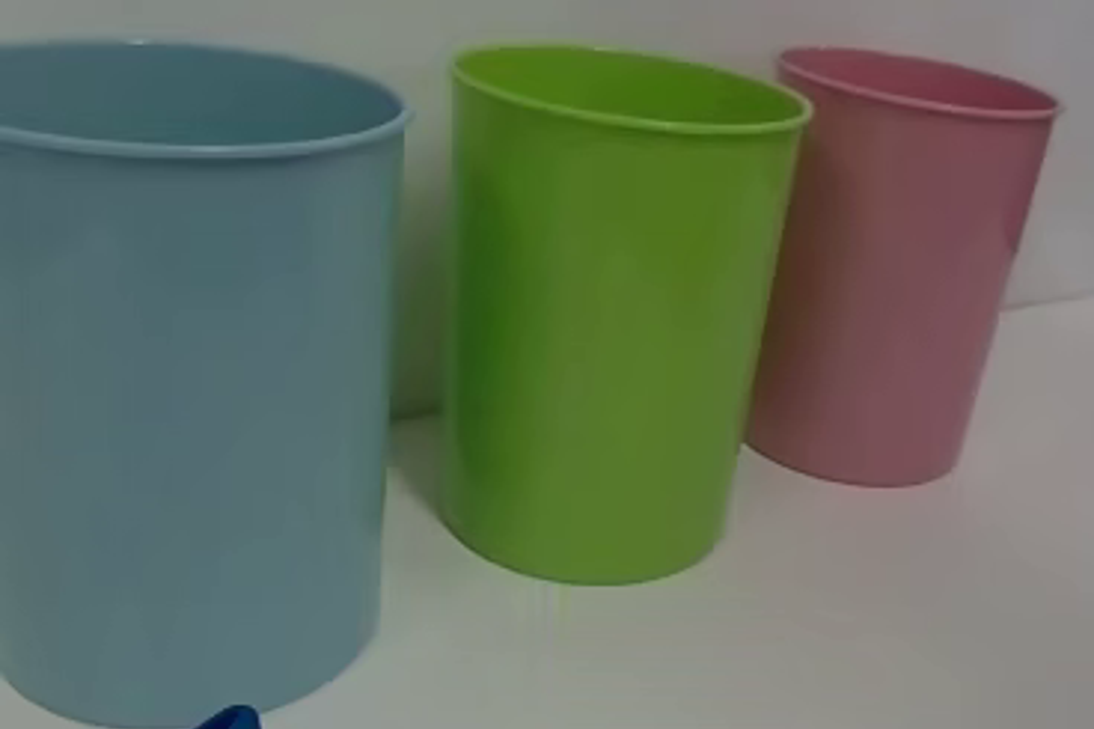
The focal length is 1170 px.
Prompt: The green bin near [610, 322] — real length, in mm? Answer in a sentence.
Response: Physically, the green bin near [610, 322] is about 261 millimetres in length.

Prompt: what is distance of the pink bin near [896, 281] to the camera
(Unit: mm) Tell me briefly.
Response: The depth of the pink bin near [896, 281] is 590 millimetres.

Prompt: Can the hand, opened 55 millimetres, get around the green bin near [610, 322]?
Response: no

Prompt: distance between the light blue bin near [179, 397] and the pink bin near [896, 281], in mm? Answer in a sentence.
Response: The pink bin near [896, 281] lies at a distance from the light blue bin near [179, 397] of about 350 millimetres.

Prompt: Out of the light blue bin near [179, 397] and the green bin near [610, 322], which one is the farther away? Answer in a sentence.
Response: Of the light blue bin near [179, 397] and the green bin near [610, 322], the more remote from the camera is the green bin.

